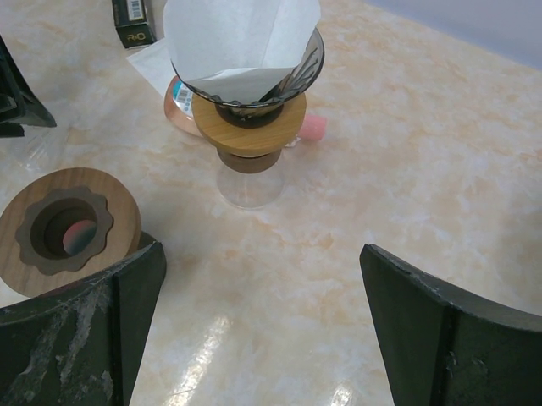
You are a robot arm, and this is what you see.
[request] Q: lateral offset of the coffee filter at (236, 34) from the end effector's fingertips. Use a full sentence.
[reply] The side-to-side move that centers the gripper on the coffee filter at (236, 34) is 22 mm left.
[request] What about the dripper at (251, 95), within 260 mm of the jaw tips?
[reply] Yep
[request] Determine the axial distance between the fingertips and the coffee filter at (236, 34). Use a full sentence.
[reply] Only counting the approach direction, the coffee filter at (236, 34) is forward of the fingertip plane by 184 mm.
